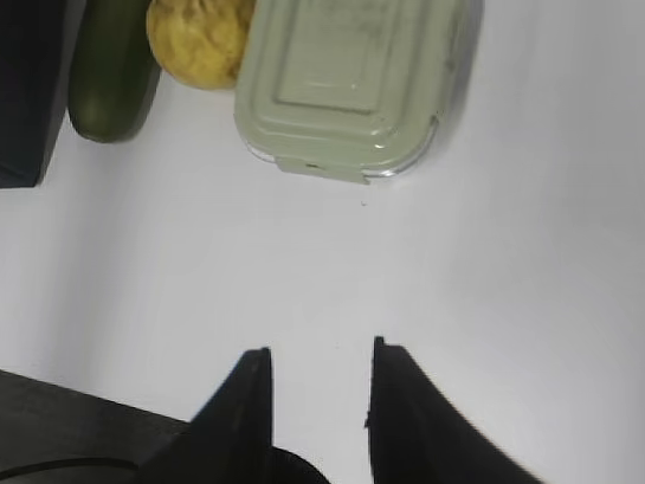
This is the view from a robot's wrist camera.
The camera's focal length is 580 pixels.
Input: Is a left pan the correct fix for the pear at x=195, y=42 being off-centre?
Output: Yes
Input: To fix the centring error on the pear at x=195, y=42, should the camera be rotated right or left?
Output: Left
